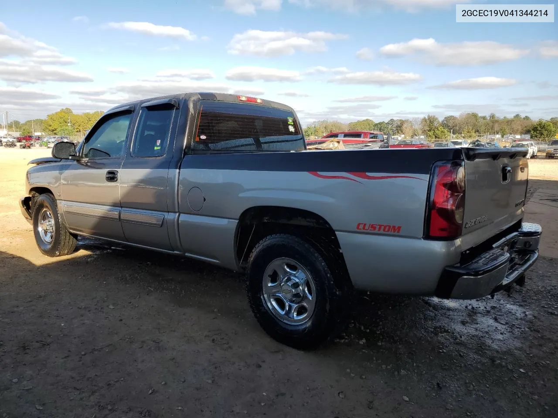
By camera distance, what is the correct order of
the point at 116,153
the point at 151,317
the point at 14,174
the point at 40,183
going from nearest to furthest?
the point at 151,317 → the point at 116,153 → the point at 40,183 → the point at 14,174

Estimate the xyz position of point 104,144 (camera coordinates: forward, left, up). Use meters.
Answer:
(4.73, 2.00, 0.74)

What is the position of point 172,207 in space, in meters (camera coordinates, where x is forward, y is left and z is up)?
(3.75, 0.97, 0.01)

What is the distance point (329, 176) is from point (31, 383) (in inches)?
93.1

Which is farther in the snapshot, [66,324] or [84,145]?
[84,145]

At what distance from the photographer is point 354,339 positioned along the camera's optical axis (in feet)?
10.8

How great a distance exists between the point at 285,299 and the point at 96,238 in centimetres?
282

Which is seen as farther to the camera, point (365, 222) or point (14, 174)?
point (14, 174)

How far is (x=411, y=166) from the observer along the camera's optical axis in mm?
2453

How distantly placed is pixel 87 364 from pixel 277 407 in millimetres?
1404

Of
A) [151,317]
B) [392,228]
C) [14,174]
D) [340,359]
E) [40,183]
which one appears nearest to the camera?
[392,228]

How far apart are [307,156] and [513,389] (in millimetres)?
2010

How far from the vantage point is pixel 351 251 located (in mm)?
2703

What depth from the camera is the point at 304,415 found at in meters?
2.39

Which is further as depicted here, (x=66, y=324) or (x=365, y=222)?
(x=66, y=324)

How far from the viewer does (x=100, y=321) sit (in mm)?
3568

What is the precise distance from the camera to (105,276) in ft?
15.5

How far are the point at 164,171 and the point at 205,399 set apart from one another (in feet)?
6.77

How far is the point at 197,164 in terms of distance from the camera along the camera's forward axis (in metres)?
3.56

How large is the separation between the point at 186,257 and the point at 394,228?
216cm

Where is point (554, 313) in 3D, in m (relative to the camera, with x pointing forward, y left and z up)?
(3.75, -2.51, -0.95)

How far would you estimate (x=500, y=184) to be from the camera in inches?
115

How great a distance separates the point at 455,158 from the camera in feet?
7.82
